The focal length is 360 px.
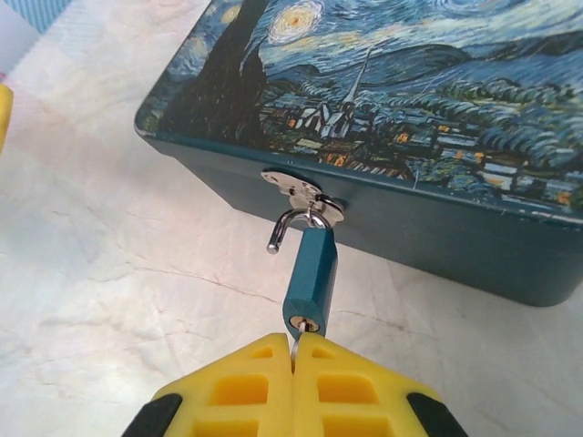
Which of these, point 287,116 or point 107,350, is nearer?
point 287,116

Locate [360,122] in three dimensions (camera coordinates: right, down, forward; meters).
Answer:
(0.021, -0.028, 0.103)

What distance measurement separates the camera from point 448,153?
0.088 m

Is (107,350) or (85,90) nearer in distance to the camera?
(107,350)

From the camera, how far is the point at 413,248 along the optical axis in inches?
5.07

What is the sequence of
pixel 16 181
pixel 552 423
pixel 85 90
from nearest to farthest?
1. pixel 552 423
2. pixel 16 181
3. pixel 85 90

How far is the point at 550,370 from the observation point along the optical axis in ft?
0.389

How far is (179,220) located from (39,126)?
271 mm

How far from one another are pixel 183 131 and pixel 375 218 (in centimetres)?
7.8

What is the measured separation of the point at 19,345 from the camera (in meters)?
0.237

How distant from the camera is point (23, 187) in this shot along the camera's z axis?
33.5 cm

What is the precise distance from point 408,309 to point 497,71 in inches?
3.64

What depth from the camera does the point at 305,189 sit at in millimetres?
116

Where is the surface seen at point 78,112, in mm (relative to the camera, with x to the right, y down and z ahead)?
(-209, -107, 355)

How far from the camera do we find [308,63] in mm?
122

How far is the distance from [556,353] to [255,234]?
137 millimetres

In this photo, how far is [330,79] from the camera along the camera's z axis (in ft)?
0.375
